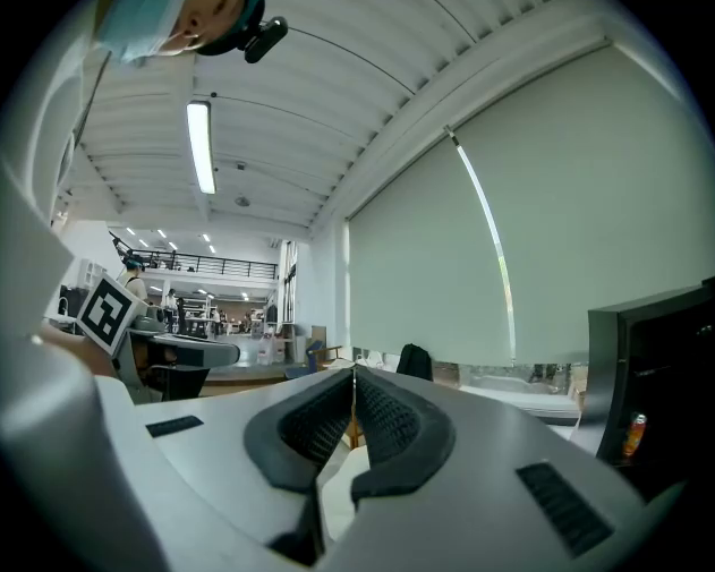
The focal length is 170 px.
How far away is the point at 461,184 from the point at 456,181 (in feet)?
0.178

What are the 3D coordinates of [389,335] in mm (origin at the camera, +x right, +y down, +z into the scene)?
(296, 468, 1555)

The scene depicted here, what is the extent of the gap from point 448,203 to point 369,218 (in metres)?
0.999

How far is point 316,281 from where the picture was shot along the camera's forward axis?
271.1cm

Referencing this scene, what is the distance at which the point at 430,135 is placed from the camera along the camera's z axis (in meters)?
1.114

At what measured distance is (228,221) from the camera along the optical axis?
236.8cm

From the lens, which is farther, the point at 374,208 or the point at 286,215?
the point at 286,215

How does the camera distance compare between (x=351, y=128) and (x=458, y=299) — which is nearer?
(x=458, y=299)

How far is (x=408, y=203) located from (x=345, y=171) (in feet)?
3.308

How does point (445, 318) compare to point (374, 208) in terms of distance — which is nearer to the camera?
point (445, 318)

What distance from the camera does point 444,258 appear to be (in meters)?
1.137

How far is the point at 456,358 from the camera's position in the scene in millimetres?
1011

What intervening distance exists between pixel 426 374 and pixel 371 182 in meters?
1.971

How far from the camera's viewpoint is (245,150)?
1.341 metres

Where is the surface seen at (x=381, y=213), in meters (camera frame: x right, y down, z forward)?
(0.259, -0.791, 1.765)

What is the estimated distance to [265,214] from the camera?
2.581 meters

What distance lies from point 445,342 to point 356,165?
1987 millimetres

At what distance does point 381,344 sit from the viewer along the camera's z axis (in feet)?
5.357

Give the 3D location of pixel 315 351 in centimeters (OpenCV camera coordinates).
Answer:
(-42.1, 66.3, 163.8)

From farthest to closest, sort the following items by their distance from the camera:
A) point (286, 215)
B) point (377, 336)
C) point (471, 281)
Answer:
point (286, 215), point (377, 336), point (471, 281)

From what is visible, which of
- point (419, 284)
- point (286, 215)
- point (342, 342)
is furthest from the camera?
point (286, 215)

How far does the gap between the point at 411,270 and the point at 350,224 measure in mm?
1303

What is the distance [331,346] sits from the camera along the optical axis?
6.913 ft
